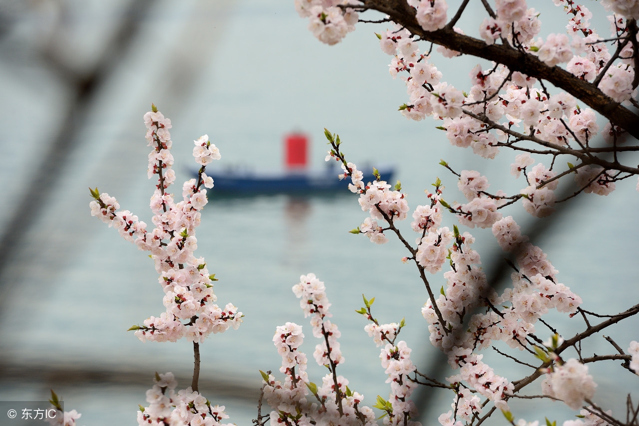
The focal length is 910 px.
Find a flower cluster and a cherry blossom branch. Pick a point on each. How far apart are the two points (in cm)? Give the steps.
Flower cluster: pixel (172, 243), depth ≈ 155.6 cm
Cherry blossom branch: pixel (195, 366), depth ≈ 141.1 cm
Difference in the image plane ≈ 19.8 cm
Depth difference = 155.6 − 141.1 = 14.5 cm
Total distance = √(difference in the image plane² + depth difference²) = √(19.8² + 14.5²) = 24.5 cm
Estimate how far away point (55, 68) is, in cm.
68.5
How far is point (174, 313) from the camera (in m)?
1.512
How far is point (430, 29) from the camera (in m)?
1.160
